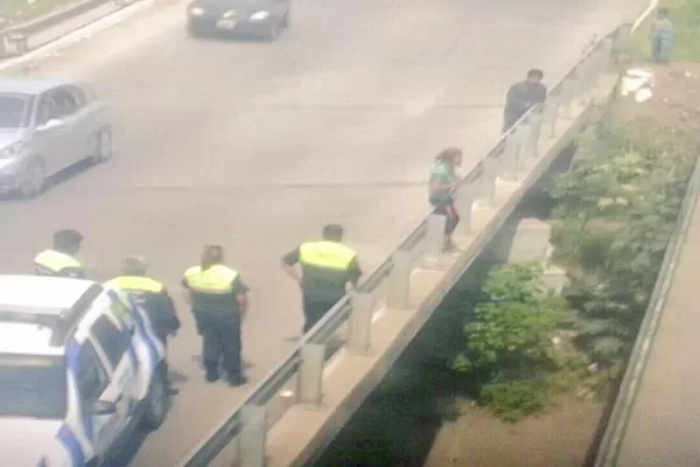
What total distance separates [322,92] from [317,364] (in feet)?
56.8

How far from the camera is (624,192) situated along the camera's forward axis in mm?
23047

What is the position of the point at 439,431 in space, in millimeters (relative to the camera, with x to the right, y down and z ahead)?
(1145, 2537, 18219)

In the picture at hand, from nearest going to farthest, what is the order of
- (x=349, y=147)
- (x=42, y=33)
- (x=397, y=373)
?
(x=397, y=373) < (x=349, y=147) < (x=42, y=33)

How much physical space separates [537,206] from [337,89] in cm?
668

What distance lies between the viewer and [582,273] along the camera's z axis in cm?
2197

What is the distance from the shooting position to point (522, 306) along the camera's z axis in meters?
19.6

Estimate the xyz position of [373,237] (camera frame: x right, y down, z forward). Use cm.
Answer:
(31, 5, 1866)

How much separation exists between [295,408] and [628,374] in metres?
3.37

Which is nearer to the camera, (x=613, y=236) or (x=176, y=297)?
(x=176, y=297)

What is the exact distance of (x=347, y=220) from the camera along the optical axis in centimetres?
1948

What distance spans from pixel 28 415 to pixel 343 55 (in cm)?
2230

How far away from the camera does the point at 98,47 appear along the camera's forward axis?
31.5 meters

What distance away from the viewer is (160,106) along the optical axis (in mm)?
26375

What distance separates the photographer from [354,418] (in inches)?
538

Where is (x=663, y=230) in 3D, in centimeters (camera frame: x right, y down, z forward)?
(454, -4, 2059)

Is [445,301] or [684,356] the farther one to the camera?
[445,301]

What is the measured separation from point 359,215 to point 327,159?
333 centimetres

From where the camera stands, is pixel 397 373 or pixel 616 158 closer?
pixel 397 373

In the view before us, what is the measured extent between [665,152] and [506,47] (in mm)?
7901

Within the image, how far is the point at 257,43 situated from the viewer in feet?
106

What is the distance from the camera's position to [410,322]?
13.6 metres

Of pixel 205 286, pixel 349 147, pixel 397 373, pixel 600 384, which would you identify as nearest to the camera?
pixel 205 286
